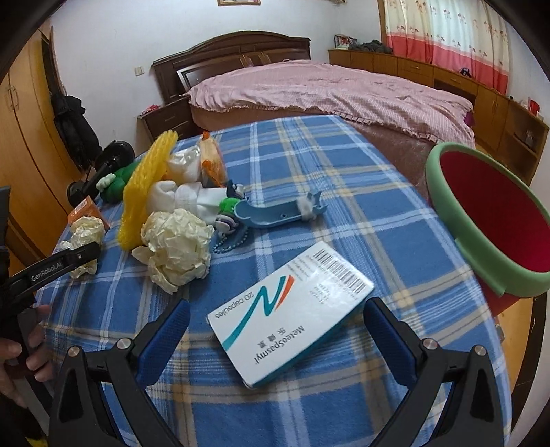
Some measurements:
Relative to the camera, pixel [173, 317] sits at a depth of 8.9 centimeters.
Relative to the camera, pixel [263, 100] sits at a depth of 89.0 centimeters.
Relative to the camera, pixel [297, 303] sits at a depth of 11.1 centimeters.
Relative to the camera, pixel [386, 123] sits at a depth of 54.0 centimeters.
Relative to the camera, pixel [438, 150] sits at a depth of 19.2 centimeters.
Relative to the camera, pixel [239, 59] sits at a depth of 162.7 centimeters.
